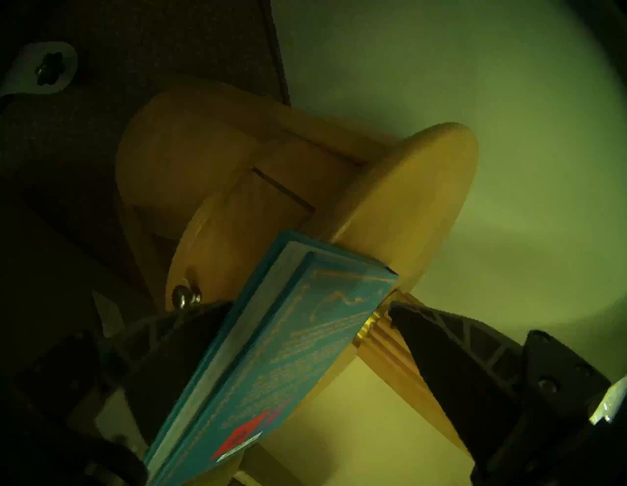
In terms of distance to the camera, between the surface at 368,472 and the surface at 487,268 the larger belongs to the surface at 368,472.
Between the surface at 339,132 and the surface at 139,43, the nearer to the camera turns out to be the surface at 339,132.
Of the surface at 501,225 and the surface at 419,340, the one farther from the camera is the surface at 501,225.
